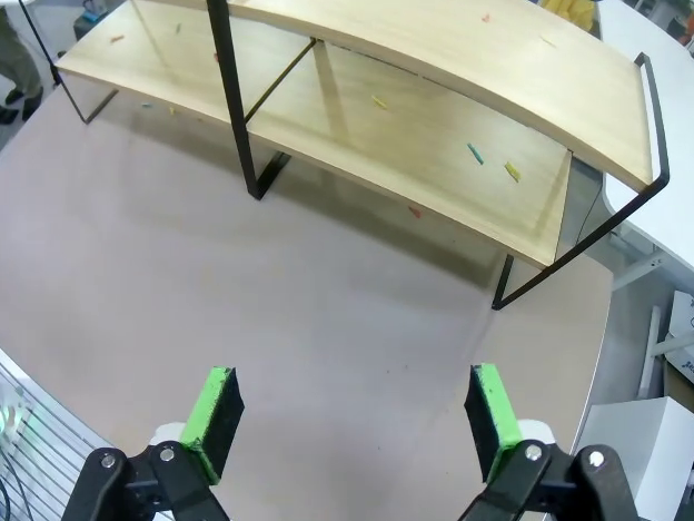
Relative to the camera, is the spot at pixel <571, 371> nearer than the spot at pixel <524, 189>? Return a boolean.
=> False
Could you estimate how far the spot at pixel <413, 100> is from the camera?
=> The camera is 19.5 inches from the spot at pixel <413, 100>.
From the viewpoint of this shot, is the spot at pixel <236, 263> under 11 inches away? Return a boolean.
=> False
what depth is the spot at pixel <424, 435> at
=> 19.5 inches.
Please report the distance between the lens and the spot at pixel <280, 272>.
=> Approximately 22.2 inches.
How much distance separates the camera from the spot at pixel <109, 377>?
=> It's about 19.2 inches away.
